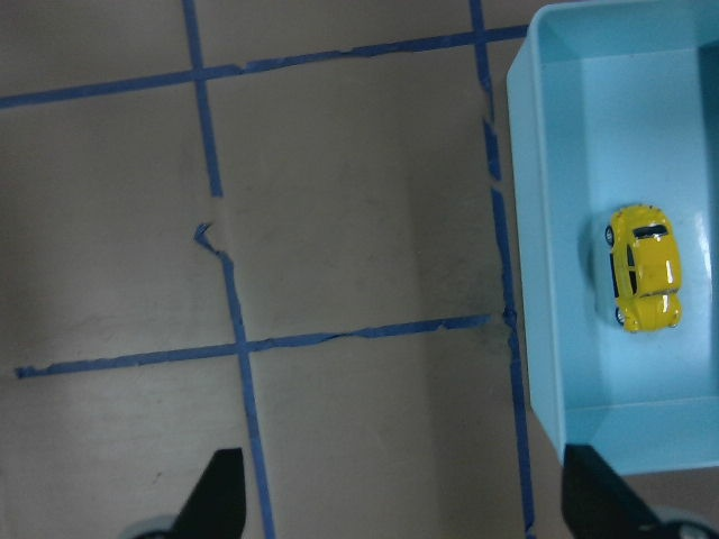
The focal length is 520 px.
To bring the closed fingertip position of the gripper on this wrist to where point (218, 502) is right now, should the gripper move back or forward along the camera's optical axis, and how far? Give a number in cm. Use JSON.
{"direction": "back", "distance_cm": 3.9}

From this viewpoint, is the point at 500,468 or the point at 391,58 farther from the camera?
the point at 500,468

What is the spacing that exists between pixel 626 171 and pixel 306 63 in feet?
0.937

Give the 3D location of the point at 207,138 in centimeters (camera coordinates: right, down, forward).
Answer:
(-13.6, -10.9, 44.4)

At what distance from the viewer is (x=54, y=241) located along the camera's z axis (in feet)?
1.496

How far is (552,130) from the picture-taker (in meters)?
0.438

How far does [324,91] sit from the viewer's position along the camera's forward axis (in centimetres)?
43.8

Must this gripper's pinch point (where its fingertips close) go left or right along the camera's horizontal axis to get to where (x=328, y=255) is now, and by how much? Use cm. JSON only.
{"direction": "left", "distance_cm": 4.4}

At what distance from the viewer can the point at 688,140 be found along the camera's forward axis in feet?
1.431

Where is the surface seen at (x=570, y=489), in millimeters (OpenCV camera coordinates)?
(55, 61, 141)

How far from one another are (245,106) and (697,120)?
0.381 meters

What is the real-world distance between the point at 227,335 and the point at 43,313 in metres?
0.167

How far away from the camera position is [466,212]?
0.447 metres

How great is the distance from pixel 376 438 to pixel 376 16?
366 millimetres

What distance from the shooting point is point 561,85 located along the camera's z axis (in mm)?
434

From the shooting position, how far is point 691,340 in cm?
45.3

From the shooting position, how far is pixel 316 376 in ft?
1.526

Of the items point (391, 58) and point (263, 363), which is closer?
point (391, 58)

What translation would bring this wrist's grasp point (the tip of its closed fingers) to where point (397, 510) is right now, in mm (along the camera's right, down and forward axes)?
(18, 165, 318)

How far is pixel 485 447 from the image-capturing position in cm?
47.0

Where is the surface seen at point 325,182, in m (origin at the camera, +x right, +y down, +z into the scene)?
(-0.035, -0.072, 0.447)

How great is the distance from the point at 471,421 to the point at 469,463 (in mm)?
39

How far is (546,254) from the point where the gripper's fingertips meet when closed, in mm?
231

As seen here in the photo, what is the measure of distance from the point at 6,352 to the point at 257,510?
0.270 meters

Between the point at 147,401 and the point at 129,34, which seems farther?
the point at 147,401
